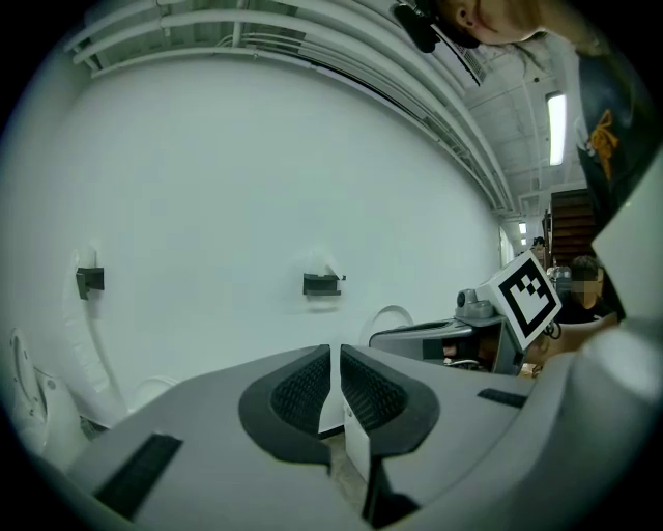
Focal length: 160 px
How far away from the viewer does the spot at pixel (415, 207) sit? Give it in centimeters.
109.6 centimeters
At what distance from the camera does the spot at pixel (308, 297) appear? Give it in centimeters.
72.8 centimeters
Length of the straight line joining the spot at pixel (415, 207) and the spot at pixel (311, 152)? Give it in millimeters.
857 millimeters
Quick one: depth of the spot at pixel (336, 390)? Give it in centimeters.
73.8 centimeters
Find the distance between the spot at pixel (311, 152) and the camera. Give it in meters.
0.723 meters
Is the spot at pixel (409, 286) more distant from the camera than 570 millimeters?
Yes
